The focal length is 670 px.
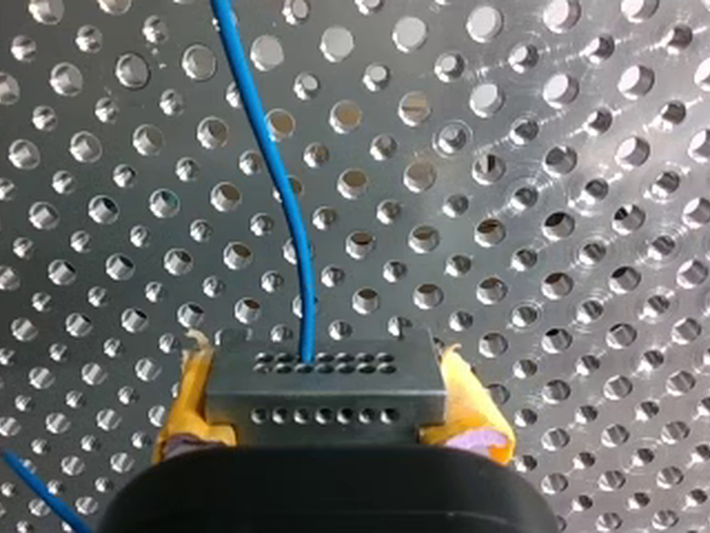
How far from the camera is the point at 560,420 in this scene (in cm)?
23.8

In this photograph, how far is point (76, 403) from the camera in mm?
242

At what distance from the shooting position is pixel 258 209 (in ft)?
0.684

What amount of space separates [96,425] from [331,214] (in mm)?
122

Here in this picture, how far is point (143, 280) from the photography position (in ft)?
0.720

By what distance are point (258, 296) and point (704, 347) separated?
0.147 metres

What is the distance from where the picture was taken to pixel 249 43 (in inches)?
7.44

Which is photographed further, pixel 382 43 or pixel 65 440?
pixel 65 440

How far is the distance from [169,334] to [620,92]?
0.522 ft

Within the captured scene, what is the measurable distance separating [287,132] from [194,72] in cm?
3.2

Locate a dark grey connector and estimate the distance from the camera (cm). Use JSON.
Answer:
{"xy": [325, 374], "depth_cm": 12.4}

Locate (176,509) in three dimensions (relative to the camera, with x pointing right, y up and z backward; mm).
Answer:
(-22, -30, -79)

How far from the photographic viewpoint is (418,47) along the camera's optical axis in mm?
189

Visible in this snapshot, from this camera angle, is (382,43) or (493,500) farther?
(382,43)

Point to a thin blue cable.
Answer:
(276, 176)

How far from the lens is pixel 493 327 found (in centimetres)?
22.4

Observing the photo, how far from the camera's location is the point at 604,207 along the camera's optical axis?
20.7cm

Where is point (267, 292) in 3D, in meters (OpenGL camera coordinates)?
(-0.029, -0.008, -0.220)

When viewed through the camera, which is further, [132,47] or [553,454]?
[553,454]
